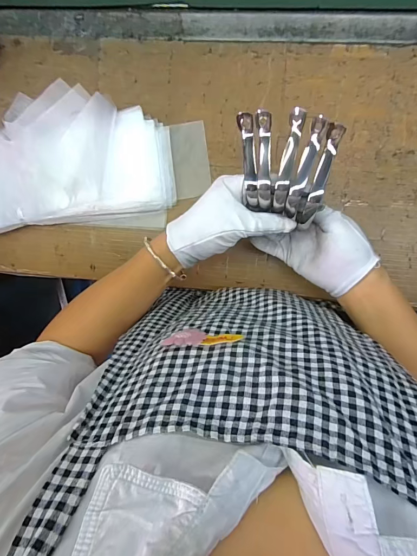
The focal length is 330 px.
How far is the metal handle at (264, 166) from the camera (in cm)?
32.4
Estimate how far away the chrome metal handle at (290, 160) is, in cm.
32.0
